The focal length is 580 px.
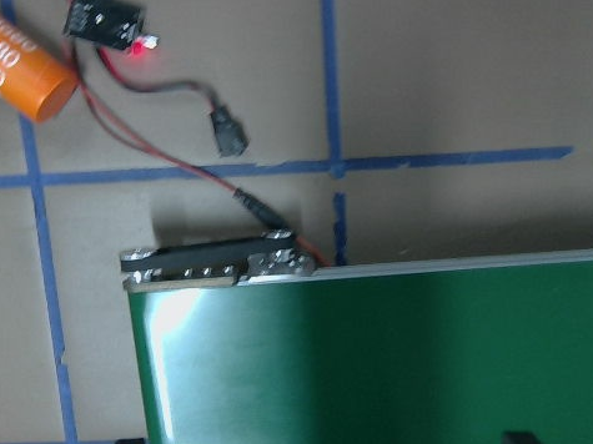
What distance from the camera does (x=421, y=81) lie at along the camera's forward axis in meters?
0.417

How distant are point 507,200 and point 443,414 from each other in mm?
165

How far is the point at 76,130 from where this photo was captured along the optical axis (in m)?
0.416

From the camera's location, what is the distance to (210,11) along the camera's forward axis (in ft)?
1.311

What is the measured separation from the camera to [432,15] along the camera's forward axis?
0.407m

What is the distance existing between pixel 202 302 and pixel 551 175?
0.272m

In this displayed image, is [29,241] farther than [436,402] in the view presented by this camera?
Yes

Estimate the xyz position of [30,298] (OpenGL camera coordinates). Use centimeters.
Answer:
(-20.9, -6.0, -44.5)

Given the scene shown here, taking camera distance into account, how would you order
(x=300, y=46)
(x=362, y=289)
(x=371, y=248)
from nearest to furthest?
(x=362, y=289) < (x=300, y=46) < (x=371, y=248)

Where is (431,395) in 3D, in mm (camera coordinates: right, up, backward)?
(91, -118, -392)

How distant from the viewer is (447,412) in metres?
0.395

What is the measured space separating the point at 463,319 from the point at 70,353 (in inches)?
11.99

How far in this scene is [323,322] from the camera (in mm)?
378

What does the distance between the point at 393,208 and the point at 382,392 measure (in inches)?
5.29

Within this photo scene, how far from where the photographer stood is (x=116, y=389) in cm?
46.7

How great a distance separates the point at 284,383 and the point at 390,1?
0.889 ft

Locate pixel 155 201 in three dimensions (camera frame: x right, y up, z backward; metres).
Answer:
(-0.106, 0.015, -0.429)

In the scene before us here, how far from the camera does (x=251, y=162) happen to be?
1.393 ft

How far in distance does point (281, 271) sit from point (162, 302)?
8.0cm

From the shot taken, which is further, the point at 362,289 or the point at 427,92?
the point at 427,92

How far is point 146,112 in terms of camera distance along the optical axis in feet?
1.359

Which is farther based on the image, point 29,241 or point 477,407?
point 29,241

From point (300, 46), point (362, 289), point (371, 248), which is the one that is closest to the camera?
point (362, 289)
